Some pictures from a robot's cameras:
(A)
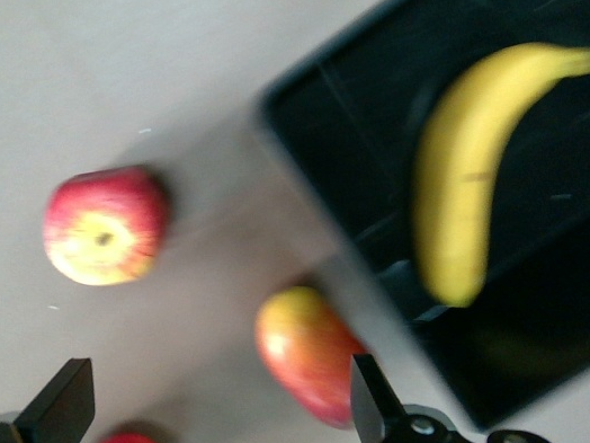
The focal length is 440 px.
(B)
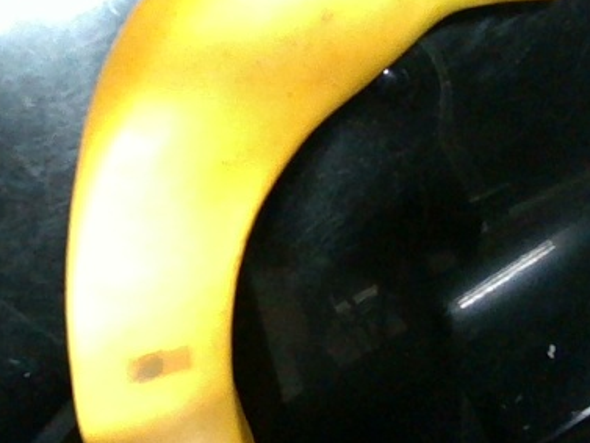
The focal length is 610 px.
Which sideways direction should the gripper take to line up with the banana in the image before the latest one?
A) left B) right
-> B
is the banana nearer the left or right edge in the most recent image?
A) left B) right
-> A
